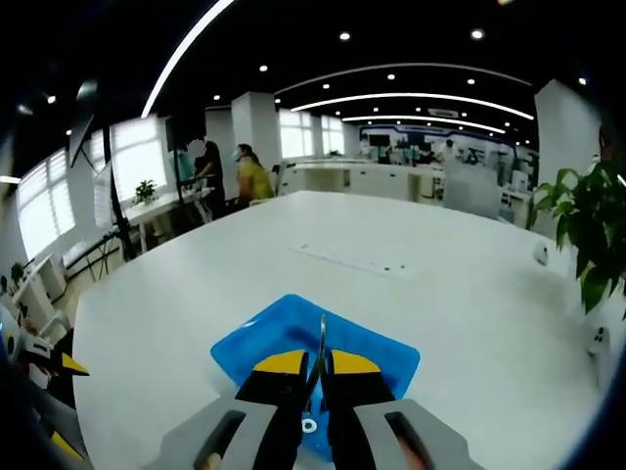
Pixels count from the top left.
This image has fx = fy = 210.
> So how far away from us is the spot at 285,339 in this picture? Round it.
24 centimetres
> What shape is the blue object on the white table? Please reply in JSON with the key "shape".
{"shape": "roughly rectangular"}
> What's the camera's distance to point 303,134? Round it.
494 centimetres
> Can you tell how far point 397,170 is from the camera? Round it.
214 centimetres
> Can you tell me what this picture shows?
A gripper with yellow and black fingers reaches over a blue tray on a white table, with people, desks and bright windows in an office behind it.
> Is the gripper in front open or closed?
Nearly or fully closed
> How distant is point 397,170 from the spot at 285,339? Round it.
237 centimetres
